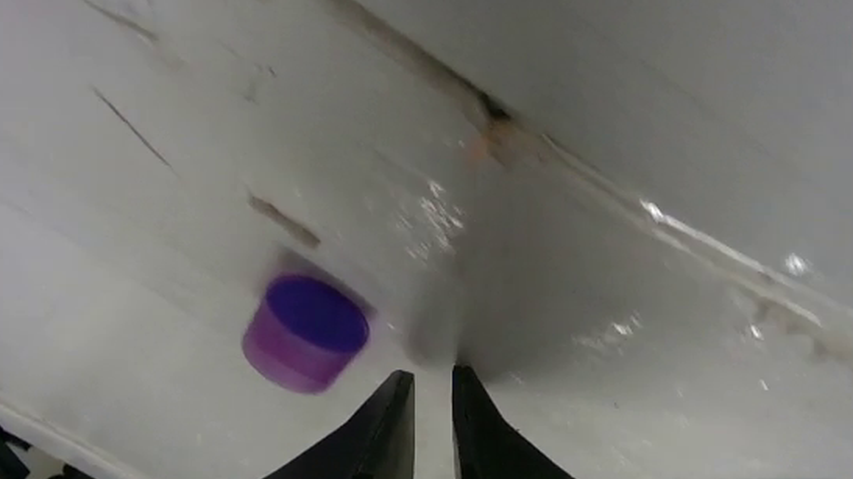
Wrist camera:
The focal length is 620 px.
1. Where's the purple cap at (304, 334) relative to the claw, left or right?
left
